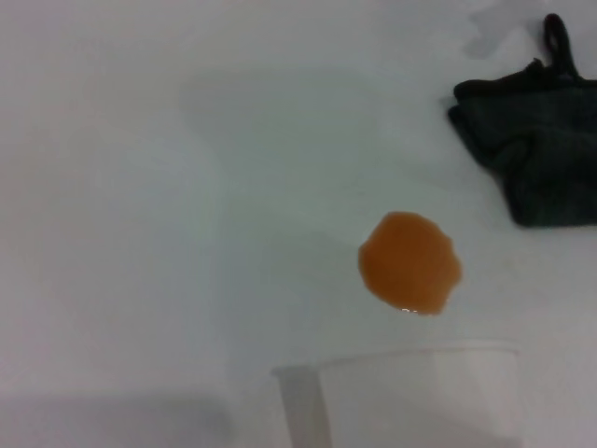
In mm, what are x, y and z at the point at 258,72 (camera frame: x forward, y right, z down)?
(309, -18, -84)

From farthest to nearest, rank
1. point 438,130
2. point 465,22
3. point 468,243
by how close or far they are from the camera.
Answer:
1. point 465,22
2. point 438,130
3. point 468,243

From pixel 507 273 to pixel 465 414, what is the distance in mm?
73

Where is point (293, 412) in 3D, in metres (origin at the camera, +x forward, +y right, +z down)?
(0.228, 0.000, 0.074)

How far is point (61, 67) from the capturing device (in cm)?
29.0

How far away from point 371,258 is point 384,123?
8.1 cm

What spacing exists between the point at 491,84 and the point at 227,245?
0.555 feet

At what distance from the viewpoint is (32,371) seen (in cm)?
22.1

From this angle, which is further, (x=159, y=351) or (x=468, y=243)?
(x=468, y=243)

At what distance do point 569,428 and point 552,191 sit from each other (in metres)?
0.113

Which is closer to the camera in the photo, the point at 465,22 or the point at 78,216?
the point at 78,216

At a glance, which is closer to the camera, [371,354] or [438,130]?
[371,354]

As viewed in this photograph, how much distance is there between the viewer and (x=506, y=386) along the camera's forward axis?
247mm

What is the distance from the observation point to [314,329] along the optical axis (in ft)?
0.806

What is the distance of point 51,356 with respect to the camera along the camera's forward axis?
8.83 inches

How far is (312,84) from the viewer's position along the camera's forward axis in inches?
12.23

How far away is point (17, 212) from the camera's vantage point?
250mm

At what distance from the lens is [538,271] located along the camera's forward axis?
277mm

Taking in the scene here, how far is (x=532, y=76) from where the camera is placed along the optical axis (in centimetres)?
32.3

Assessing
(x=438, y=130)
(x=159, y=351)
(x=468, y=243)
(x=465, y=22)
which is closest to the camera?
(x=159, y=351)

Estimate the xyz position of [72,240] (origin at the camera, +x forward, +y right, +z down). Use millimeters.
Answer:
(248, -95, 6)

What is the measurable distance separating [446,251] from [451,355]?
0.051m

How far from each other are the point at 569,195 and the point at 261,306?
16.5 cm
